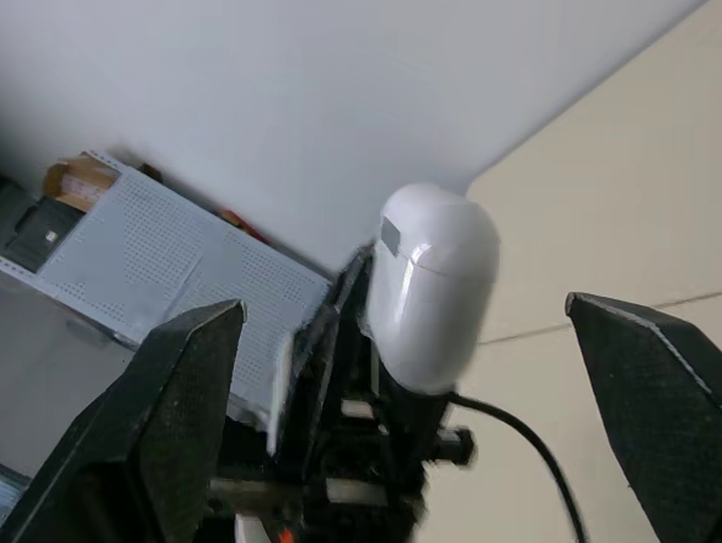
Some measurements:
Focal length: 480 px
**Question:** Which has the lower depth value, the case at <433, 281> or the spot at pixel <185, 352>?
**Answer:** The spot at pixel <185, 352> sits closer.

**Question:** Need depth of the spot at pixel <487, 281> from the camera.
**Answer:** Roughly 0.098 meters.

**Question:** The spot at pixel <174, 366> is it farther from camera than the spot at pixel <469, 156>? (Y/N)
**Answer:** N

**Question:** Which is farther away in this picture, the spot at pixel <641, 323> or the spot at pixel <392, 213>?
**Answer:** The spot at pixel <392, 213> is deeper.

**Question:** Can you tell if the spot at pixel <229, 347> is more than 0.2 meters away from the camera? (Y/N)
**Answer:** N

